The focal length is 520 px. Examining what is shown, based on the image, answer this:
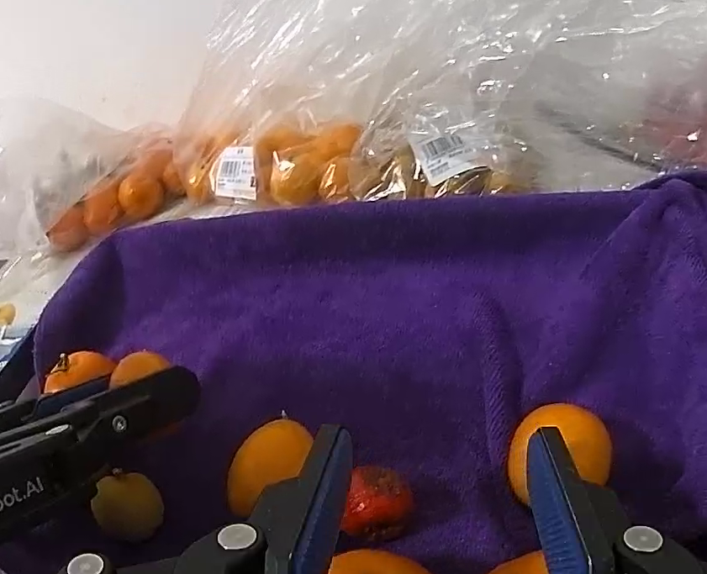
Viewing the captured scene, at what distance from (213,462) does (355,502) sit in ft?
0.247

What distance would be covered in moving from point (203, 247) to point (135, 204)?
0.168m

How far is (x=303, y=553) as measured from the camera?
0.252 ft

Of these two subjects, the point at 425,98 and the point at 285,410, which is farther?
the point at 425,98

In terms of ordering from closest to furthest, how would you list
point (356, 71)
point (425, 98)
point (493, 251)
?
1. point (493, 251)
2. point (425, 98)
3. point (356, 71)

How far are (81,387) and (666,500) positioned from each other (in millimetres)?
212

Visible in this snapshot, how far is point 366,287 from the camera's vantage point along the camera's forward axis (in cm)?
25.1

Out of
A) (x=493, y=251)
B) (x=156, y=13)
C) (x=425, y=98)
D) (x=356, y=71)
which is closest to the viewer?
(x=493, y=251)

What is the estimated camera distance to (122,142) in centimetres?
39.7

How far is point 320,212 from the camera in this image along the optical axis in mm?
262

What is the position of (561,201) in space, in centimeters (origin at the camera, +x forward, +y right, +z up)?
(21.2, 9.0, 3.9)

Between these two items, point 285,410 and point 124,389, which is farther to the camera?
point 285,410

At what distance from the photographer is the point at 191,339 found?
258 mm

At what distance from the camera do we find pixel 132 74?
45.3cm

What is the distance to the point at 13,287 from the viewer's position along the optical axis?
0.407 meters

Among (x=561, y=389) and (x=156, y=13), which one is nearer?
(x=561, y=389)

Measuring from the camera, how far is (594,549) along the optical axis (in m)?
0.066

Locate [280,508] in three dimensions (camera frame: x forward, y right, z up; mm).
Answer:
(90, -15, -41)

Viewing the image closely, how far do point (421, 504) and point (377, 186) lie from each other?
0.643 ft

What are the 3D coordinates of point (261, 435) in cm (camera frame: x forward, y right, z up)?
(16.1, -3.1, -4.7)

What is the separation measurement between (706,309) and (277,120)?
0.984 feet

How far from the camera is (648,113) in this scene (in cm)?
21.4

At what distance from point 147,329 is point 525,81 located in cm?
24.2
